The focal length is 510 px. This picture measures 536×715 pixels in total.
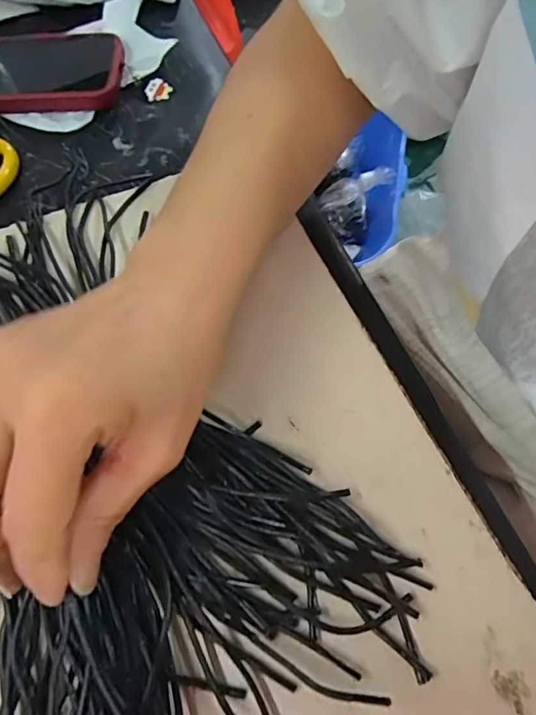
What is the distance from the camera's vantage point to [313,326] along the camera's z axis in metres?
0.280

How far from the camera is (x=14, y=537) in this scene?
6.34 inches

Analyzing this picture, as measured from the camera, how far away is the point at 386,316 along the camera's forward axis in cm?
39.2

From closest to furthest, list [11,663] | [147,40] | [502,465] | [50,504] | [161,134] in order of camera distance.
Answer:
[50,504], [11,663], [502,465], [161,134], [147,40]

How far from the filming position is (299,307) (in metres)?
0.284

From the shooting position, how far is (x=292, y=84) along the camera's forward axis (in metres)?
0.255

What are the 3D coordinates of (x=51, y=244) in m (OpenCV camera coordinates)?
(-0.126, -0.066, 0.308)

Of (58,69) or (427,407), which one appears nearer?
(427,407)

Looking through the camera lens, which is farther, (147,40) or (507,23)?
(147,40)

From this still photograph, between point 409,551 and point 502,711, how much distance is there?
0.215 feet

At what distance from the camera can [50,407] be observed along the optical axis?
0.500 feet

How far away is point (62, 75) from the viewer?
43.8cm

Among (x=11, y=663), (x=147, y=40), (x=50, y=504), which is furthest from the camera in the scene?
(x=147, y=40)

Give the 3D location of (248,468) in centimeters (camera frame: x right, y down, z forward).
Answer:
(-0.8, 5.1, 23.6)

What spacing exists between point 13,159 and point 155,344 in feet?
0.909

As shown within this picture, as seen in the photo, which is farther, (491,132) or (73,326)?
(491,132)

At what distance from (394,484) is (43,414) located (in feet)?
0.518

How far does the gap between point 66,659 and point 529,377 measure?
9.86 inches

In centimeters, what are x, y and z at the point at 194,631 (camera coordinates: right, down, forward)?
(-3.0, 11.2, 21.3)

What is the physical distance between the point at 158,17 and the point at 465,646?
0.516m

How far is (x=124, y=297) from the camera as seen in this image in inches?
7.43

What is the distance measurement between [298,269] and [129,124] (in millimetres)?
205

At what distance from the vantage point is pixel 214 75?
0.423 metres
